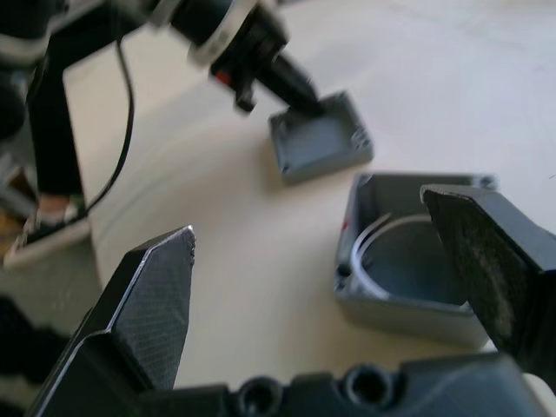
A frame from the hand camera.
* **camera-to-surface at (495,355) distance:** 0.05 m
* **the surface at (227,49) → the surface at (293,142) length:** 0.09 m
* **3D distance between the surface at (487,267) and the surface at (233,62):** 0.24 m
* **distant one of the surface at (227,49), the surface at (415,305):** The surface at (227,49)
* **the surface at (351,106) minus the surface at (233,62) depth:** 0.05 m
* **camera proximity the surface at (487,267) vs the surface at (293,142):** The surface at (487,267)
* **point-to-point distance the surface at (351,106)–the surface at (415,305):** 0.21 m
